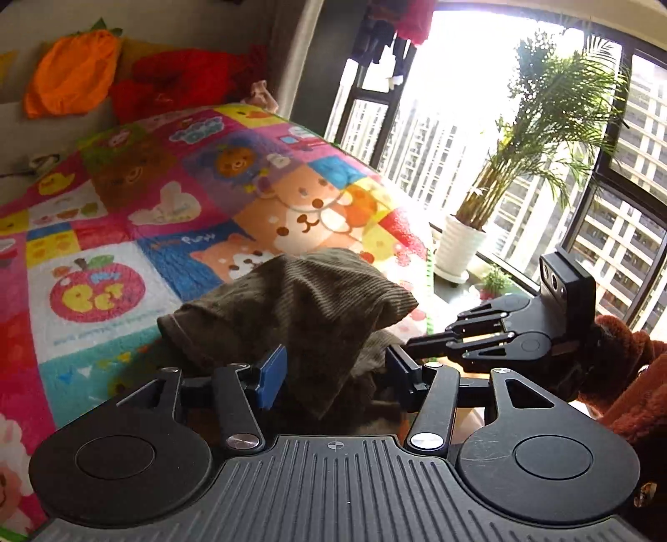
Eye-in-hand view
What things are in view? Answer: A colourful bedspread, a crumpled dark brownish cloth, black grippers, cushions, potted plants, hanging clothes and large windows with tall buildings outside.
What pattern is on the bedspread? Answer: colourful patchwork of cartoon animals and fruit
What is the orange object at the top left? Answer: an orange cushion with a green leafy top
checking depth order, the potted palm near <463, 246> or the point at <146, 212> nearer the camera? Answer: point at <146, 212>
